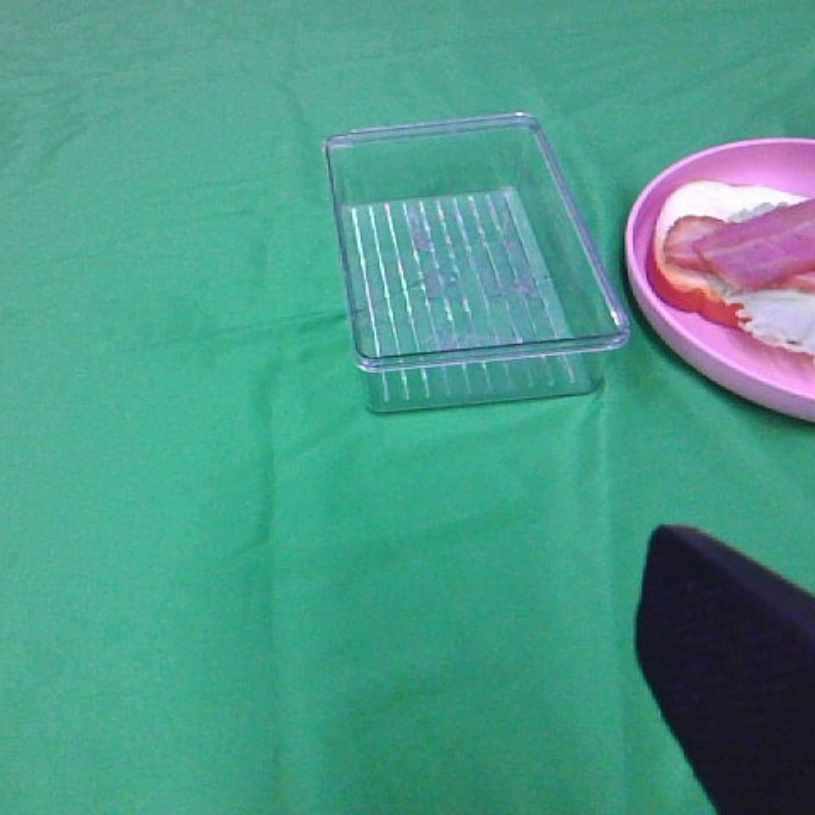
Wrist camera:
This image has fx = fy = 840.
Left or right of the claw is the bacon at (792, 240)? right
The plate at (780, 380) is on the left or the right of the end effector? right
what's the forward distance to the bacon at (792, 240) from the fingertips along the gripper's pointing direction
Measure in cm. roughly 33.3 centimetres
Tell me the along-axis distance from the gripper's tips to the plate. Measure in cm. roughly 29.4 centimetres
